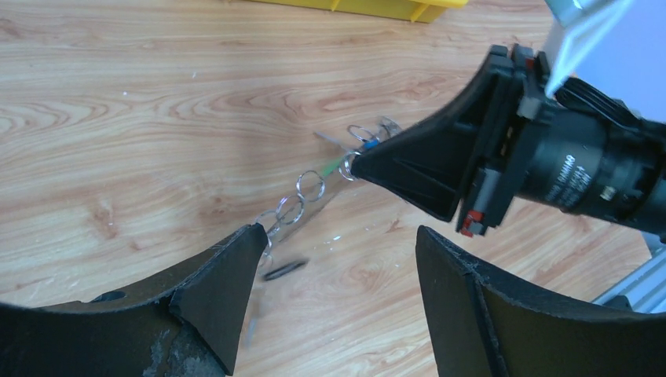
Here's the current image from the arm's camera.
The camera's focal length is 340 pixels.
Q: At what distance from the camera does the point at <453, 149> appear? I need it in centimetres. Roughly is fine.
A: 20 cm.
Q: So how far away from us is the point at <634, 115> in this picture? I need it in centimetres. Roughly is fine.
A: 17 cm.
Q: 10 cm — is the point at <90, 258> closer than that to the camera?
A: No.
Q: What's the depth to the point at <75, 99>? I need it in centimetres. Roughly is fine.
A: 29 cm.
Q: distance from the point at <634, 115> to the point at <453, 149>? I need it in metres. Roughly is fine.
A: 0.09 m.
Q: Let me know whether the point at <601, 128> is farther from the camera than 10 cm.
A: Yes.
